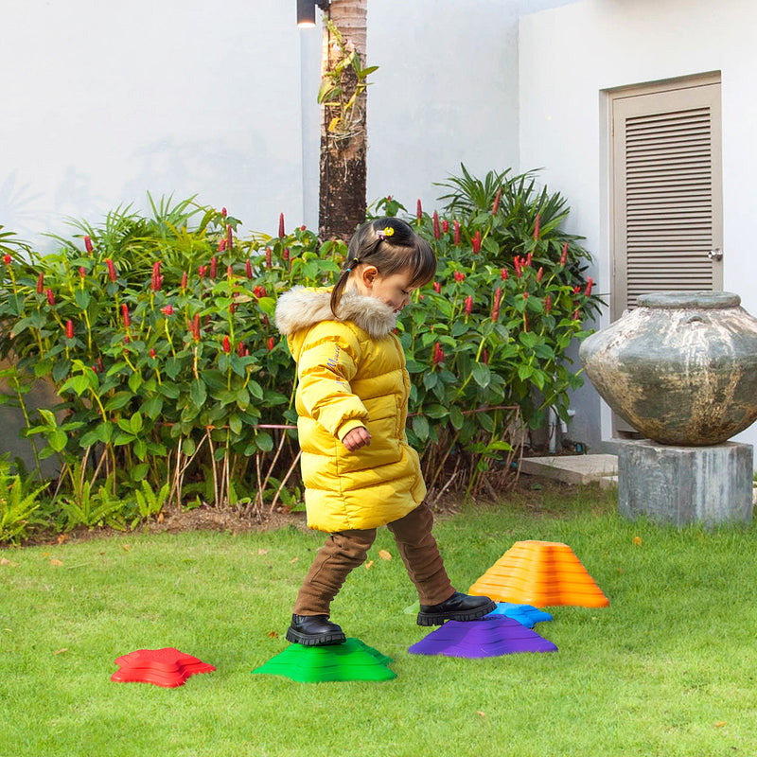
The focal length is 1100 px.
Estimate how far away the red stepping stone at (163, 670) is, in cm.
350.4
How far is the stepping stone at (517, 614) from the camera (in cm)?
407.0
